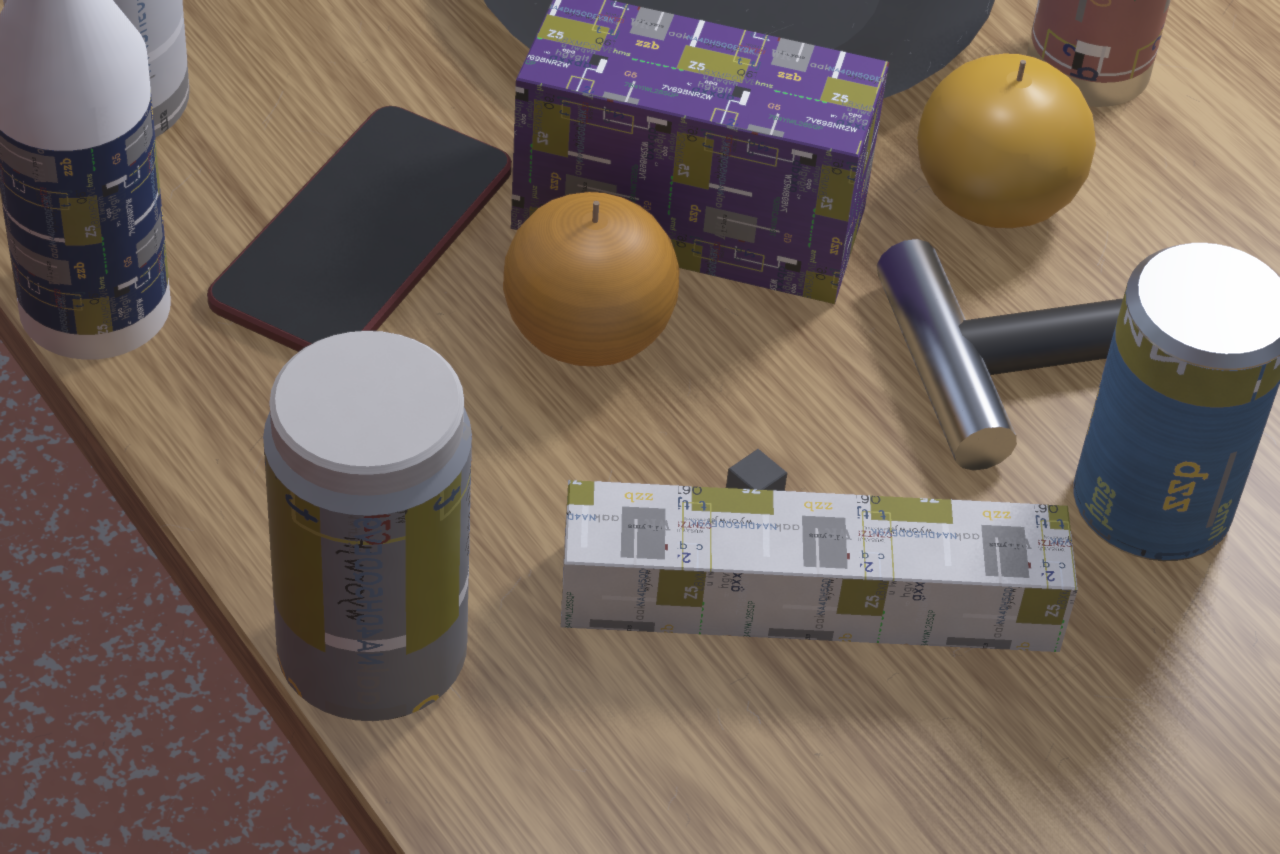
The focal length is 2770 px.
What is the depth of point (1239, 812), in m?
1.039
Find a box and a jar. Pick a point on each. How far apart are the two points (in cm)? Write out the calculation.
Box: pixel (703, 138), depth ≈ 115.3 cm
Jar: pixel (369, 524), depth ≈ 94.9 cm
Gap across the image ≈ 19.4 cm
Depth gap = 115.3 - 94.9 = 20.4 cm
Straight-line distance = √(gap across the image² + depth gap²) = √(19.4² + 20.4²) = 28.2 cm
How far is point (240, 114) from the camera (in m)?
1.262
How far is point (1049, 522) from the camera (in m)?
1.074
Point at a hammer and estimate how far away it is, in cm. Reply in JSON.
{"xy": [981, 349], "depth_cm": 116.0}
